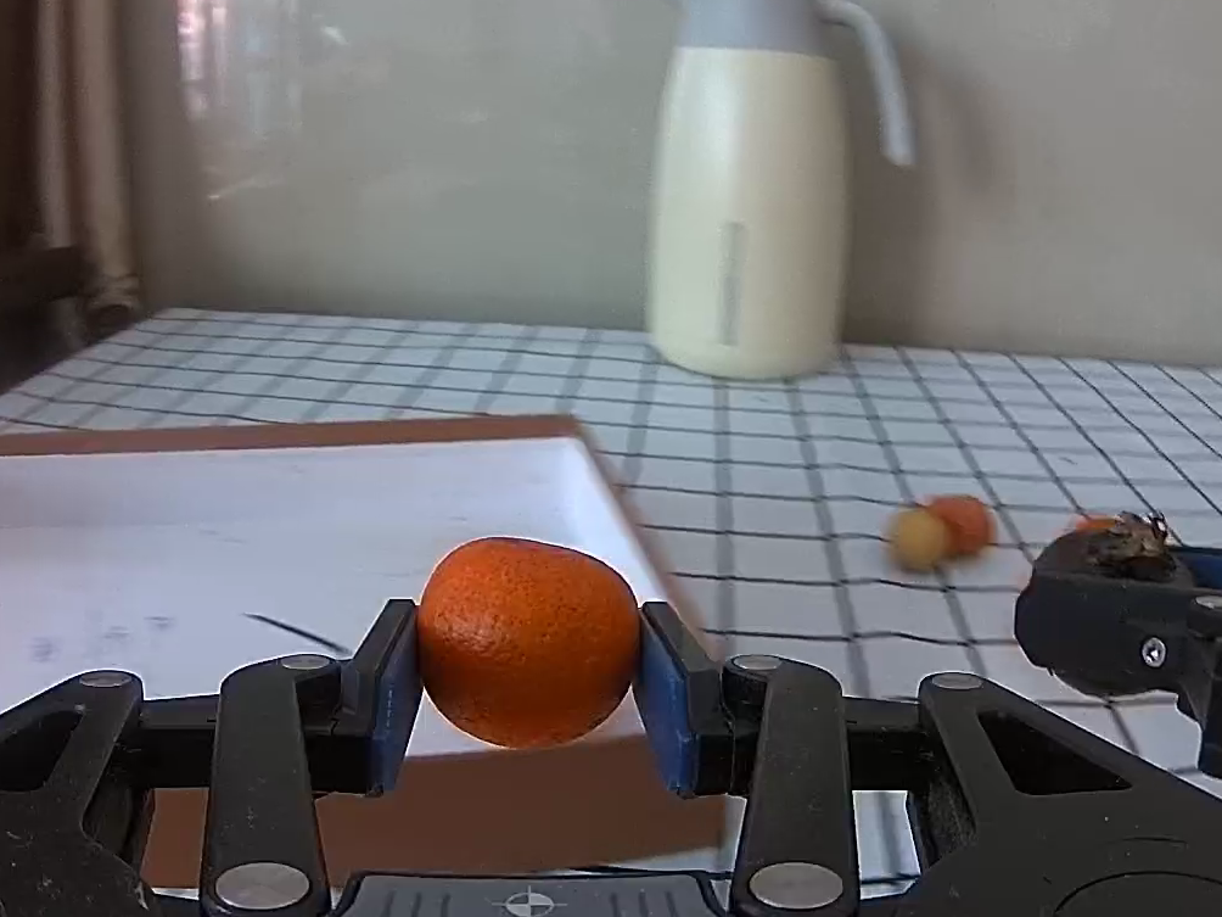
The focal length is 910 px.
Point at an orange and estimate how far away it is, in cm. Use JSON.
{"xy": [527, 631], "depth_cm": 13.2}
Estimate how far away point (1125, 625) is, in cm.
13.0
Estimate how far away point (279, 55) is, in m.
0.730
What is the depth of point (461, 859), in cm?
21.1
